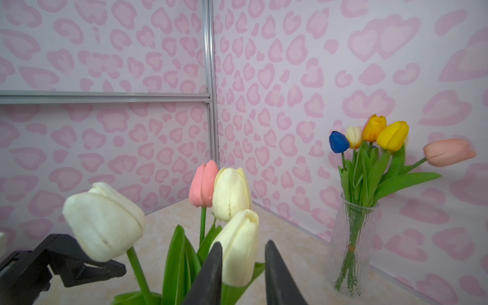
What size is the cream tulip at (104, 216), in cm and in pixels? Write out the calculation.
True size ≈ 4.1 cm
Edges: (90, 189), (124, 253)
Apparent size = √((124 − 90)² + (253 − 189)²) = 72 px
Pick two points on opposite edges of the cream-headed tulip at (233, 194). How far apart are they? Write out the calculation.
True size ≈ 3.2 cm
Edges: (213, 194), (250, 194)
Apparent size = 250 − 213 = 37 px
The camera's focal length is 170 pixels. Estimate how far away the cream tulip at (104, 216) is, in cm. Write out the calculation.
Distance = focal length × true size / apparent size = 170 × 4.1 / 72 = 9.7 cm
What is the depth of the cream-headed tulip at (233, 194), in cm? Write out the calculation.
Distance = focal length × true size / apparent size = 170 × 3.2 / 37 = 14.7 cm
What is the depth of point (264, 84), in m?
0.594
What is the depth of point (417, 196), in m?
0.361
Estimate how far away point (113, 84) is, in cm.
55.7
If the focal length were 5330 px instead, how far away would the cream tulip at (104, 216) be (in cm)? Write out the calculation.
Distance = focal length × true size / apparent size = 5330 × 4.1 / 72 = 303.5 cm
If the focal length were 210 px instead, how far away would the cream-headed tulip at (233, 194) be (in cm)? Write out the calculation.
Distance = focal length × true size / apparent size = 210 × 3.2 / 37 = 18.2 cm
